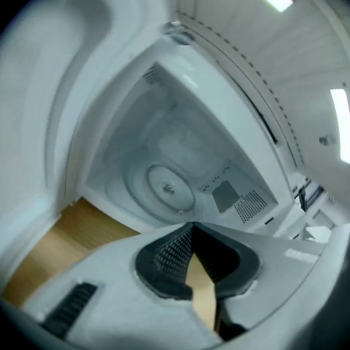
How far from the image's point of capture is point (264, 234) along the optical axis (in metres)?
0.151

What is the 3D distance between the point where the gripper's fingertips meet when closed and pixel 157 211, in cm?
10.8

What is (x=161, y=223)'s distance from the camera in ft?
0.578

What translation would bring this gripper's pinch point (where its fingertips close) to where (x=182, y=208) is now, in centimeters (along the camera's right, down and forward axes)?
(-0.6, 3.5, 15.2)

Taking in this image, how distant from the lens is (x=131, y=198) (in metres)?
0.177

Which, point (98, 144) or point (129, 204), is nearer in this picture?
point (98, 144)

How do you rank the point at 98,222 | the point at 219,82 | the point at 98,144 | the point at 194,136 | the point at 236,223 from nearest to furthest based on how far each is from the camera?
1. the point at 219,82
2. the point at 98,144
3. the point at 98,222
4. the point at 236,223
5. the point at 194,136

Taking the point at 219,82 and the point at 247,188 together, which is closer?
the point at 219,82

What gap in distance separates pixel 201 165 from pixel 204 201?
0.494 ft

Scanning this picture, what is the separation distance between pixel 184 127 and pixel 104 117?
0.284m

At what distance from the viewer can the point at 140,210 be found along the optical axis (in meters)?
0.173

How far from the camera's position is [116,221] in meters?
0.167

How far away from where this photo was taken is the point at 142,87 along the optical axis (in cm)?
10.0

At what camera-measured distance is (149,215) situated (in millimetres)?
176

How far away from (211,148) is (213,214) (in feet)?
0.783

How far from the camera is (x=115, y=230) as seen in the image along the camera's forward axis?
0.154 m

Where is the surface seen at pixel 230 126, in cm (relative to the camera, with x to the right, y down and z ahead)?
(5.9, -5.4, 9.5)

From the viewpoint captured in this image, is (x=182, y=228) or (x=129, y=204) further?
(x=129, y=204)

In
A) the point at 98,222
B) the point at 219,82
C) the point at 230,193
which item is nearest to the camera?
the point at 219,82

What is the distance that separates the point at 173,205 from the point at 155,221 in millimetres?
85

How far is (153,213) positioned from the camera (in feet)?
0.621

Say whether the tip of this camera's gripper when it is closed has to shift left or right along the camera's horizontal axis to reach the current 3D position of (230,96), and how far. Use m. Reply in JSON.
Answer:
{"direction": "right", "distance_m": 0.029}

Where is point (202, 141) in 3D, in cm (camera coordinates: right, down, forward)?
(9.9, -12.4, 35.5)

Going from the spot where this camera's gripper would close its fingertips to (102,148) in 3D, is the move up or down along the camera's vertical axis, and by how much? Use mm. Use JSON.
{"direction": "up", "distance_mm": 89}

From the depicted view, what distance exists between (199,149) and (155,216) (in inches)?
11.26

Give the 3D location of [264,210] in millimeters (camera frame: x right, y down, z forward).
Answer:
(173, 72, 151)

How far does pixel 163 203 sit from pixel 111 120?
0.608 feet
